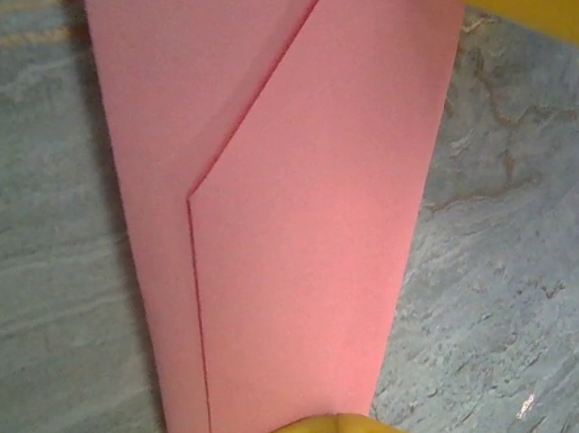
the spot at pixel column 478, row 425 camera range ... 131 millimeters
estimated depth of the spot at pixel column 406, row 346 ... 103 millimeters
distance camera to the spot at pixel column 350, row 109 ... 81 millimeters
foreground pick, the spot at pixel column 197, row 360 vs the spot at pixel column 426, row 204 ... The spot at pixel column 197, row 360
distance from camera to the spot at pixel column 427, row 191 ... 99 millimeters
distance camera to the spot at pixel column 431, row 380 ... 112 millimeters
